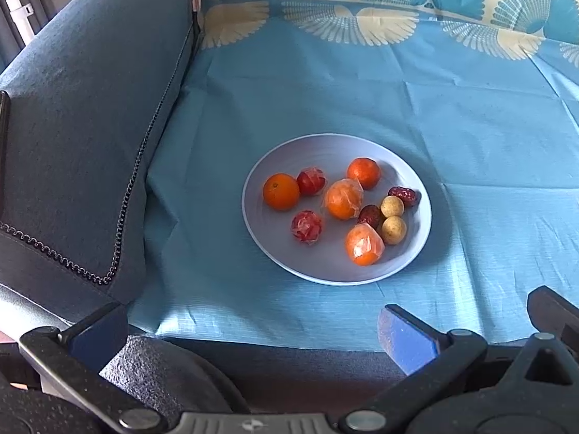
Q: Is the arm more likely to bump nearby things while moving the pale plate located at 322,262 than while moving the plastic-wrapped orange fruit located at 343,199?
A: Yes
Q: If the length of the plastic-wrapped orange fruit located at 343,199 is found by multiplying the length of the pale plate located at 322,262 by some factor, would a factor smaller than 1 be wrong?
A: No
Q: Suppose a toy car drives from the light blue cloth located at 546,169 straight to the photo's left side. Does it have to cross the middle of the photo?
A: Yes
